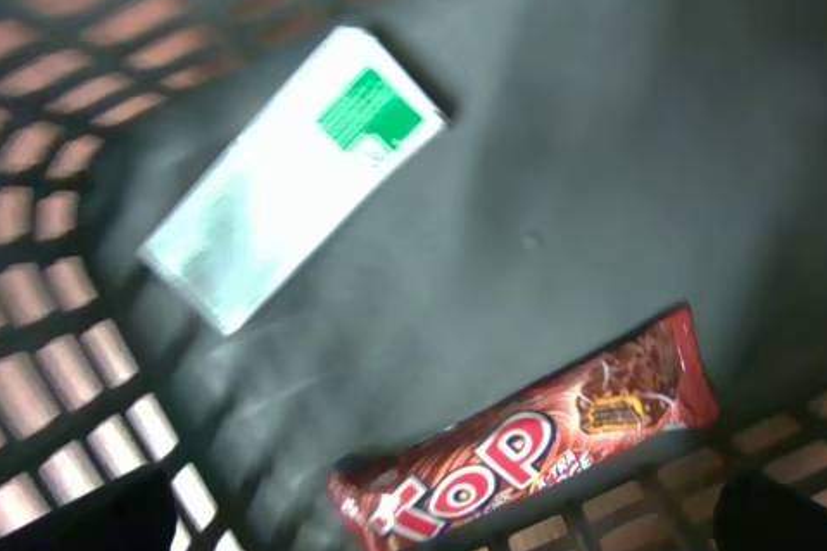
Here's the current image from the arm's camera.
1. which direction should the robot hand go, and how much, to face the basket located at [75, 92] straight on
Just 123 millimeters left and 52 millimeters up.
2. Advance the TCP 77 millimeters along its approach direction: would it remain short of the basket?
Yes.
